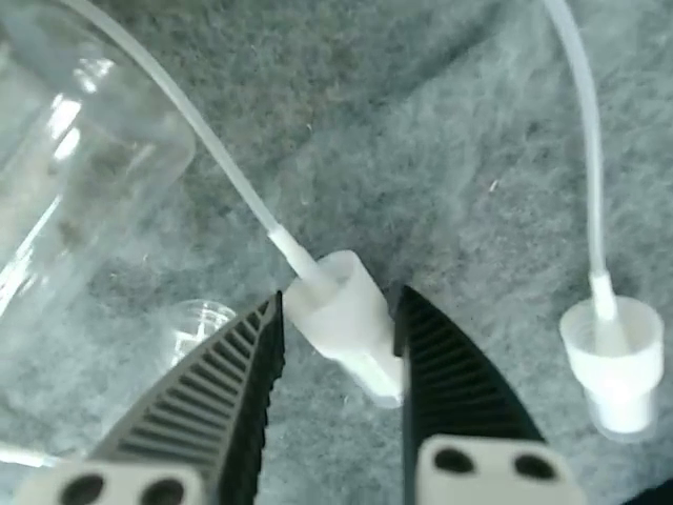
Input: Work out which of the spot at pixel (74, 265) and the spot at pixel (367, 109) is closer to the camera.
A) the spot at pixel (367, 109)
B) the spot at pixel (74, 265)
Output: A)
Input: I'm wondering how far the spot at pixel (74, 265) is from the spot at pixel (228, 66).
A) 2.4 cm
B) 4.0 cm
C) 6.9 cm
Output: C)
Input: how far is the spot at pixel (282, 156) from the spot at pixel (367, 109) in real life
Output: 2.3 cm
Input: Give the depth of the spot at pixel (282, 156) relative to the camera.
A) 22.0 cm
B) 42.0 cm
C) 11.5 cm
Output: C)
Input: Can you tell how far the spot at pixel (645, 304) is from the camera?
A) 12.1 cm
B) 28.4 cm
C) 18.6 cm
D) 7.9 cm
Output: A)
